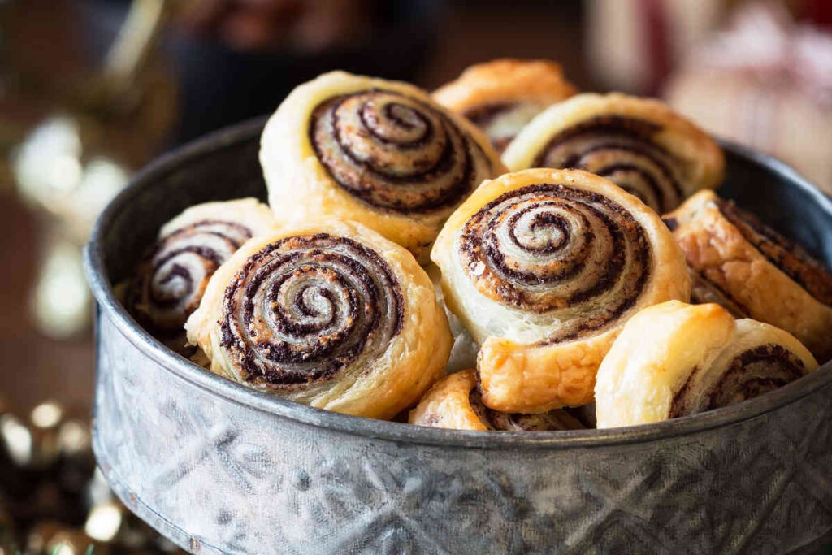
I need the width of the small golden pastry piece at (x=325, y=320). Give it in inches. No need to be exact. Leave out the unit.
2
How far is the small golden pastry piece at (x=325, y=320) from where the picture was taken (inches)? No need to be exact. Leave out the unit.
14
